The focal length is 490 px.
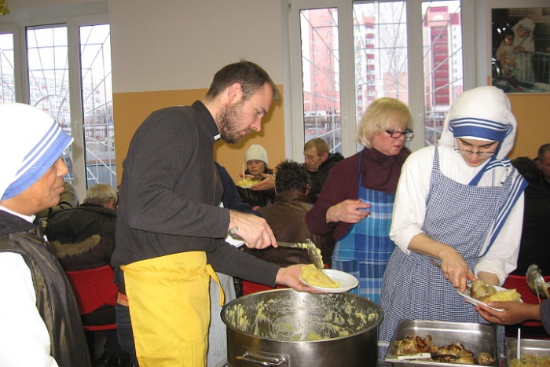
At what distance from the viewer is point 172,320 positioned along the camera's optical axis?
159cm

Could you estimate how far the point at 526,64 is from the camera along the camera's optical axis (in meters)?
5.24

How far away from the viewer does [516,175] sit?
1940 mm

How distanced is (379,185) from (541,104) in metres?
3.78

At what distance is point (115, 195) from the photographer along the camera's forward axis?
380 cm

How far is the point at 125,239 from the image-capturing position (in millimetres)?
1643

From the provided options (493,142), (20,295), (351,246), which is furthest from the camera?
(351,246)

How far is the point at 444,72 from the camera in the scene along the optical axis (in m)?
5.80

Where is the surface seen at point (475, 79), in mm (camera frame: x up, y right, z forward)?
(1206, 2335, 5668)

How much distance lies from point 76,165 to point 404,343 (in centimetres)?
597

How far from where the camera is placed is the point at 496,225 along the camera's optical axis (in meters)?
1.93

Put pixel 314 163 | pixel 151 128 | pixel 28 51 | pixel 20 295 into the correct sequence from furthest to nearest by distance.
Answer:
pixel 28 51
pixel 314 163
pixel 151 128
pixel 20 295

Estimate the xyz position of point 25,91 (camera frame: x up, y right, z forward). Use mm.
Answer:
(1262, -3426, 6691)

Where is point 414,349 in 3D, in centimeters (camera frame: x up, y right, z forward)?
(-51, 43, 151)

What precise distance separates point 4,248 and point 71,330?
0.31 m

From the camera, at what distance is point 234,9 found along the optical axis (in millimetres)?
5629

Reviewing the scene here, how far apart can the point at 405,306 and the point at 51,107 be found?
6.04 metres

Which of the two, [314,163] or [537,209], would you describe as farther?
[314,163]

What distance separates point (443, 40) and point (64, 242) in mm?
4763

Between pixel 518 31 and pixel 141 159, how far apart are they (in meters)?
5.08

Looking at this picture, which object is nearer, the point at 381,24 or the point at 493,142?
the point at 493,142

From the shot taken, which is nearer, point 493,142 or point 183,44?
point 493,142

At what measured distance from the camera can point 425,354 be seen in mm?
1483
